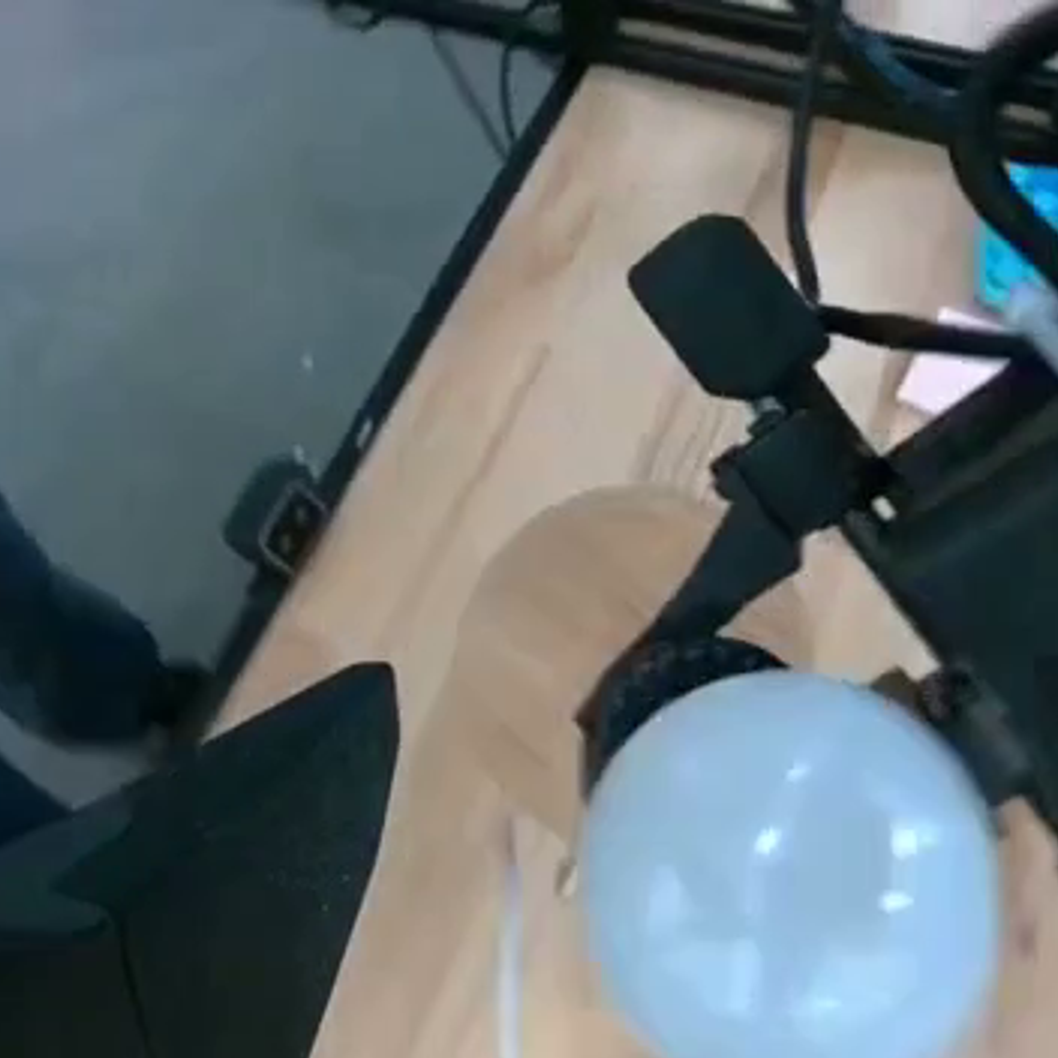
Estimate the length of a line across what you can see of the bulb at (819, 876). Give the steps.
Physical size ≈ 5.6 cm
Edge pixels: (581, 876), (996, 876)
Apparent size = 996 - 581 = 415 px
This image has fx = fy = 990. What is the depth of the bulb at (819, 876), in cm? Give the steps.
Depth = focal length × physical size / apparent size = 990 × 5.6 / 415 = 13.4 cm
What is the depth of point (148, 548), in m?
1.47
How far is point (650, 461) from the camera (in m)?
0.60
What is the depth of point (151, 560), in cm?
145.5
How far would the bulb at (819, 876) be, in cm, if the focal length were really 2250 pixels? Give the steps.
Depth = focal length × physical size / apparent size = 2250 × 5.6 / 415 = 30.4 cm
